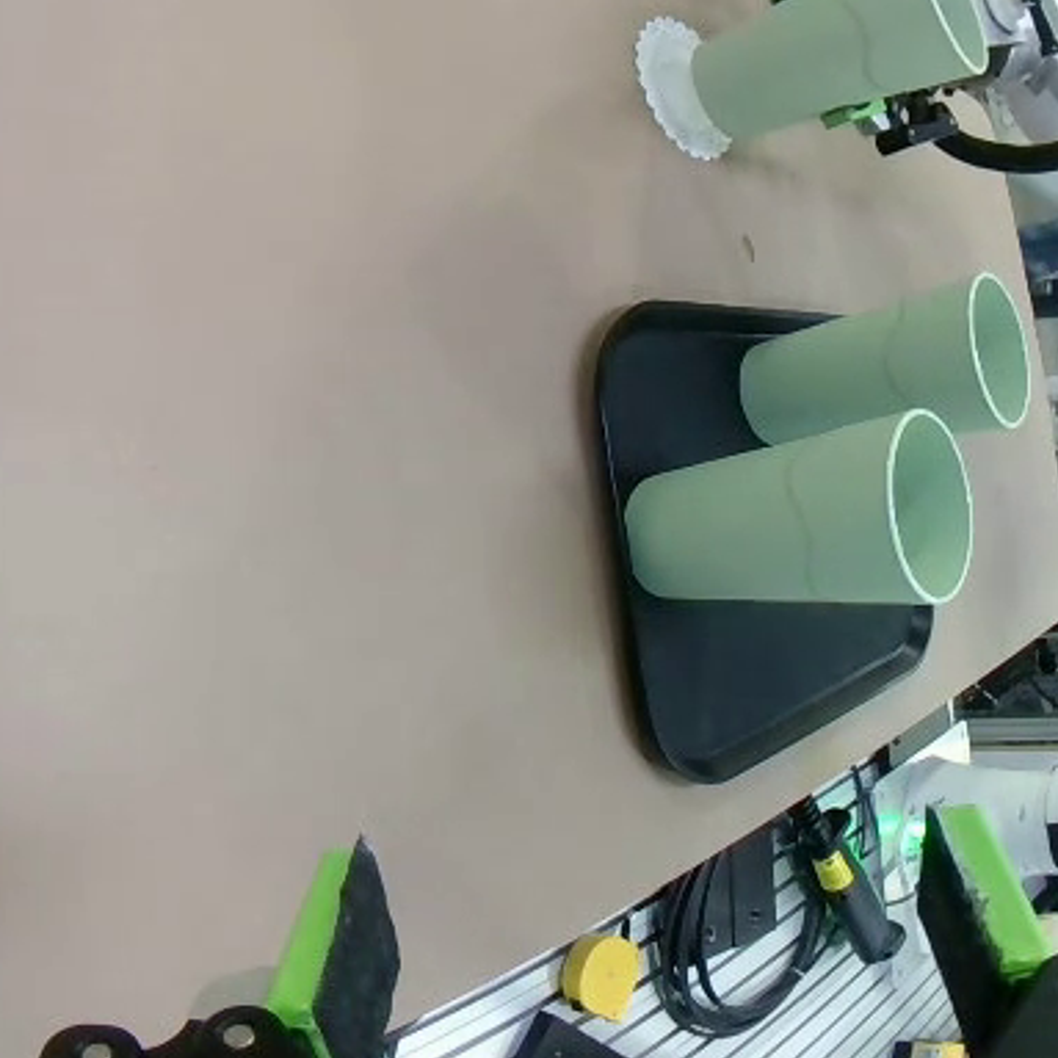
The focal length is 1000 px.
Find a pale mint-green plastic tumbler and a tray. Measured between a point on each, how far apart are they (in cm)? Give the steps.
Pale mint-green plastic tumbler: pixel (852, 512), depth ≈ 40.9 cm
Tray: pixel (730, 678), depth ≈ 56.5 cm
Difference in the image plane ≈ 10.6 cm
Depth difference = 56.5 − 40.9 = 15.6 cm
Distance = √(difference in the image plane² + depth difference²) = √(10.6² + 15.6²) = 18.9 cm
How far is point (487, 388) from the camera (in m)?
0.45
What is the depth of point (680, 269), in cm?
57.4
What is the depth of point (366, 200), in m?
0.41
